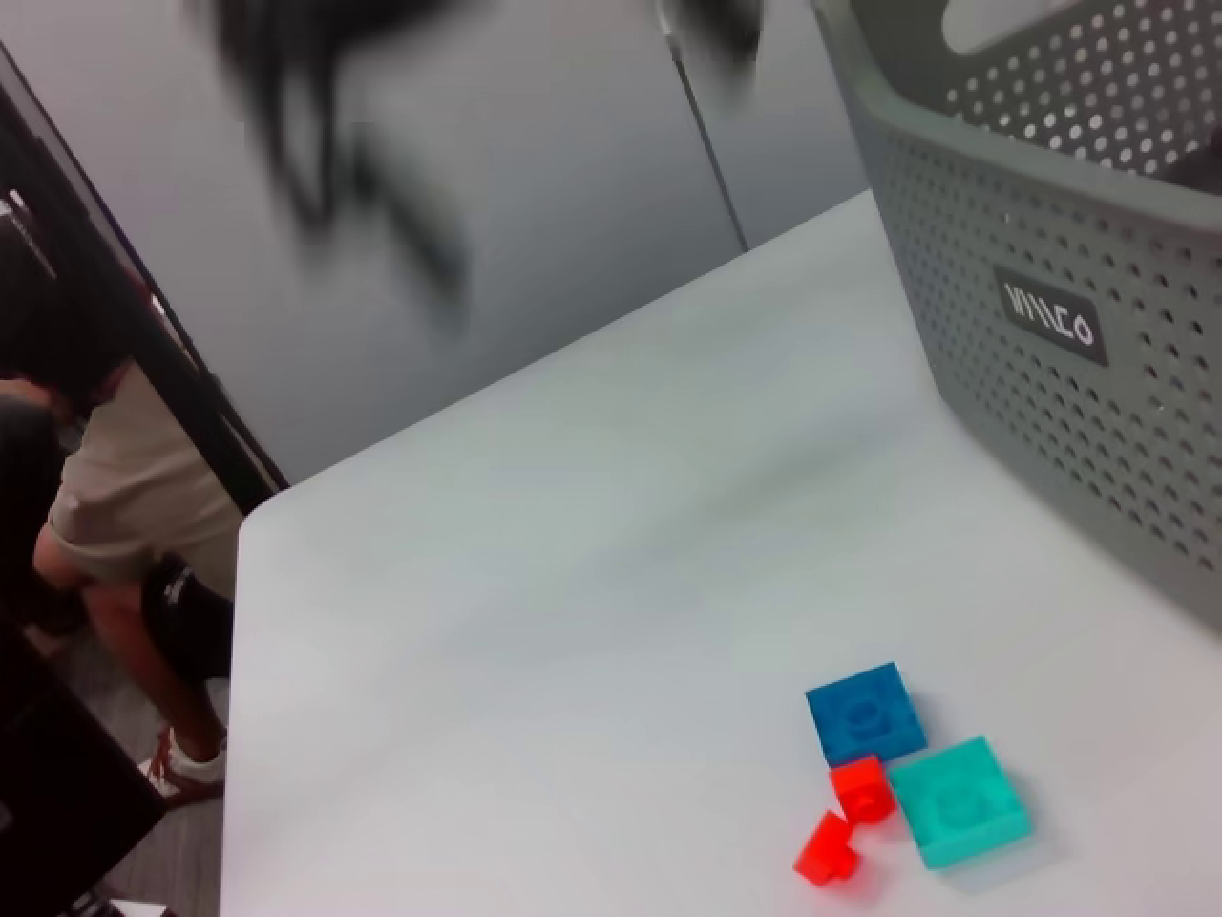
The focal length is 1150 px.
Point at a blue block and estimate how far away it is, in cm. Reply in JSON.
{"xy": [863, 715], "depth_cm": 37.7}
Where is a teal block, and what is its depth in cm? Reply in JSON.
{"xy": [957, 797], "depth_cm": 33.8}
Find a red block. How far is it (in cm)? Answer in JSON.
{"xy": [863, 791], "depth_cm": 34.9}
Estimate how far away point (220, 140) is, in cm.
76.7
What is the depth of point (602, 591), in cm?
51.0
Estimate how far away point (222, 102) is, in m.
0.755
